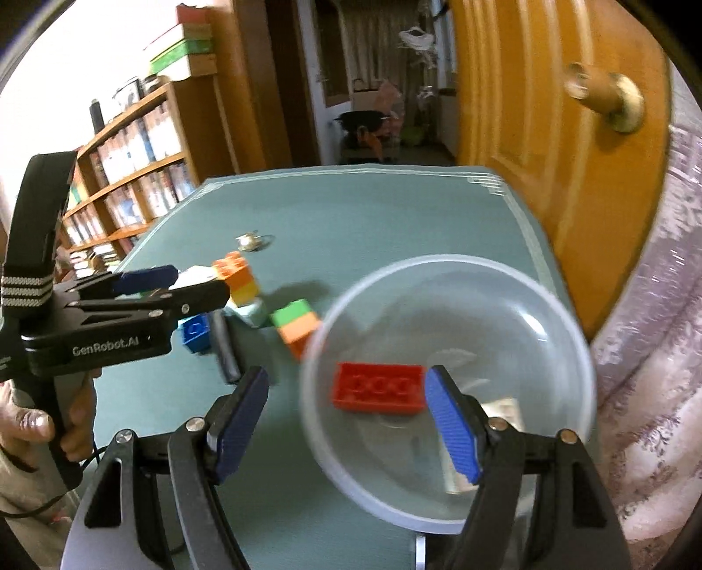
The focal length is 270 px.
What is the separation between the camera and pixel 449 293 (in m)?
0.245

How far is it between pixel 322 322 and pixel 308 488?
0.428 ft

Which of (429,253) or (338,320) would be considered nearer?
(338,320)

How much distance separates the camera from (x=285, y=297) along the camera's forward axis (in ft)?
0.953

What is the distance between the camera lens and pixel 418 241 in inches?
13.02

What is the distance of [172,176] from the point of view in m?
0.821

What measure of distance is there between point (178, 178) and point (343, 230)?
2.907 feet

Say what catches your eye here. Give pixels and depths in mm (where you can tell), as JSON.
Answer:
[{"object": "clear round plastic bowl", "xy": [548, 307]}, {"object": "flat red rectangular brick", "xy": [377, 388], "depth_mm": 183}]

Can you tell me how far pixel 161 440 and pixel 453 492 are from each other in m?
0.169

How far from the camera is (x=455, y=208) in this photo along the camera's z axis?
0.379 metres

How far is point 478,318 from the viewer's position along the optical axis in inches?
8.98

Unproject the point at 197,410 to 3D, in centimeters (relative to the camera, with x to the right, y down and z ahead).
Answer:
(-13.6, 10.2, 20.4)

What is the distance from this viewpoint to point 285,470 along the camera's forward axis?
16.6 centimetres

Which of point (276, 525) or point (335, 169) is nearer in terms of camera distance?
point (276, 525)

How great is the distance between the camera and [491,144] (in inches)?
19.90

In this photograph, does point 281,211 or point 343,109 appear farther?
point 343,109

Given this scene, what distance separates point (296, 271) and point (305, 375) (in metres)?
0.160

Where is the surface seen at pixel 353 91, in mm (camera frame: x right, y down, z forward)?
(121, -3319, 3385)
